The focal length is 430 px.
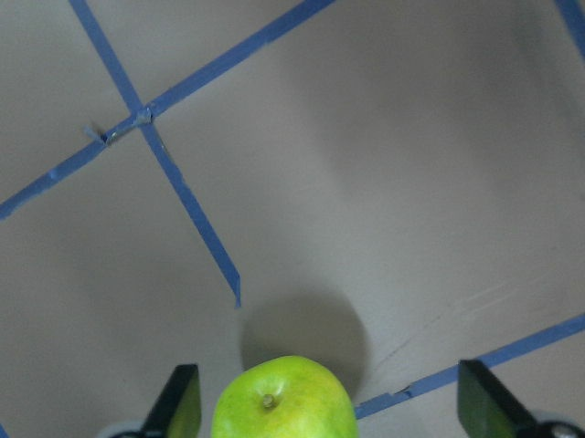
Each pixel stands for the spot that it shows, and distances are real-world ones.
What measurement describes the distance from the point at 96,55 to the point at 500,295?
288 millimetres

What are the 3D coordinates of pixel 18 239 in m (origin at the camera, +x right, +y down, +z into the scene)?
(-0.196, 0.015, 0.301)

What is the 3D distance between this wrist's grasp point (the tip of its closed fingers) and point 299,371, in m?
0.087

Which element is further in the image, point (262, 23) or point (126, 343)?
point (126, 343)

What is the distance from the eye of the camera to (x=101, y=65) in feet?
0.878

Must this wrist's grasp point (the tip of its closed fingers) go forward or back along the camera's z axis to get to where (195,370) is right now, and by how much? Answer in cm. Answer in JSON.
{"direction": "back", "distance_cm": 1.9}

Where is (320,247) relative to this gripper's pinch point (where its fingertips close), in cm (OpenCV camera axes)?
(0.4, -4.0, 10.4)

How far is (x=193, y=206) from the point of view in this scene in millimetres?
273

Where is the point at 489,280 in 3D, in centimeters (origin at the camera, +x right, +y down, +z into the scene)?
(11.5, 3.6, 25.0)

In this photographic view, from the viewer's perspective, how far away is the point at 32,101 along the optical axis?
280 mm

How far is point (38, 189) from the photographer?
29.1 centimetres

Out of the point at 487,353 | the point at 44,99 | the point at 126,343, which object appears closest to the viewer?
the point at 487,353

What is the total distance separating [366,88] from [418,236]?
0.092m

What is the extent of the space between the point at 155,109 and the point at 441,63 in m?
0.172

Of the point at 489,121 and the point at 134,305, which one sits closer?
the point at 489,121

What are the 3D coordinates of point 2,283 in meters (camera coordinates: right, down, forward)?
(-0.214, 0.047, 0.310)

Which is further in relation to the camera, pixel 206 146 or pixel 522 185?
pixel 206 146

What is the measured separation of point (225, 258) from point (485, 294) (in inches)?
6.34

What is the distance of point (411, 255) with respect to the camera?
0.255 metres

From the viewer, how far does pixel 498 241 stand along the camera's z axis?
245 millimetres

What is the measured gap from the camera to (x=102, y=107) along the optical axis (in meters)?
0.272

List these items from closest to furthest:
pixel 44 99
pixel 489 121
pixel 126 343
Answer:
pixel 489 121 < pixel 44 99 < pixel 126 343

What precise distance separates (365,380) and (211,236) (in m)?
0.136

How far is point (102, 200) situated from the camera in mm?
284

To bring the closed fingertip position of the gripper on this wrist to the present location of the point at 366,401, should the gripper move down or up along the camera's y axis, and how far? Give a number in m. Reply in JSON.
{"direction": "down", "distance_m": 0.061}

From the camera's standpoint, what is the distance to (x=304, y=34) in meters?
0.243

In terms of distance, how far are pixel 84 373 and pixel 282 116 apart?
23.6cm
